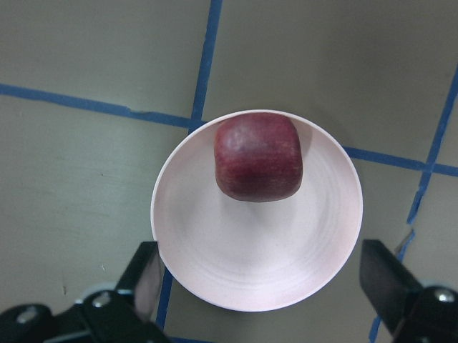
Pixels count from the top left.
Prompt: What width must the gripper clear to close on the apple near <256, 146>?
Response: 6.7 cm

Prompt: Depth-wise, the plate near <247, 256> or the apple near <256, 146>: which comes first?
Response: the apple

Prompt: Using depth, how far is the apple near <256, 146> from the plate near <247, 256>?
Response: 14.1 cm

